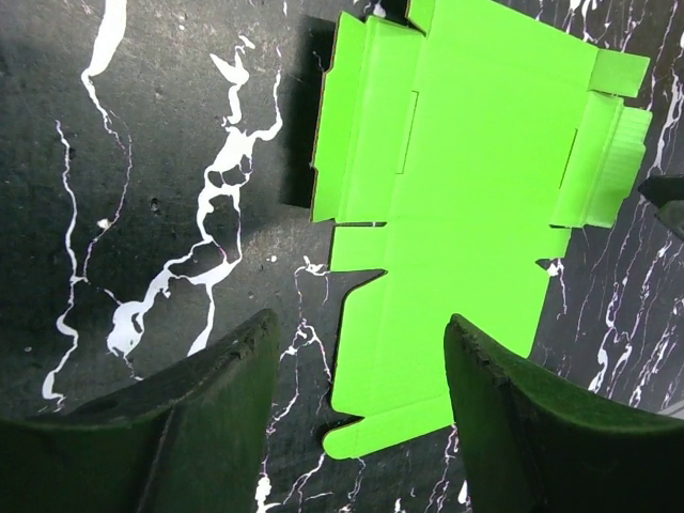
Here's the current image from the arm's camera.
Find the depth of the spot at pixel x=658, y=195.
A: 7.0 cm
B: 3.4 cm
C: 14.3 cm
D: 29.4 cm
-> D: 29.4 cm
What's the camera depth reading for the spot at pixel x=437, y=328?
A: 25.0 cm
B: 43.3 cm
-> A: 25.0 cm
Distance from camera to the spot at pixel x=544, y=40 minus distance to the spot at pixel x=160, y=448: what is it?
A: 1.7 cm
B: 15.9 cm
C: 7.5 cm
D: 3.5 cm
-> B: 15.9 cm
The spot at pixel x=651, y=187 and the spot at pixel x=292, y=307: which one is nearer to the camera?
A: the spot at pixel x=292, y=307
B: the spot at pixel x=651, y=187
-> A: the spot at pixel x=292, y=307
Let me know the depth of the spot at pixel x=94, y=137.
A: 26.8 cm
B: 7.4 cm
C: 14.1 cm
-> C: 14.1 cm
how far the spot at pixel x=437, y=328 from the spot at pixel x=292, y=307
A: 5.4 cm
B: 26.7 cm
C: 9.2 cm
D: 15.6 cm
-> C: 9.2 cm
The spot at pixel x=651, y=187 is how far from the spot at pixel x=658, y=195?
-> 0.7 cm.
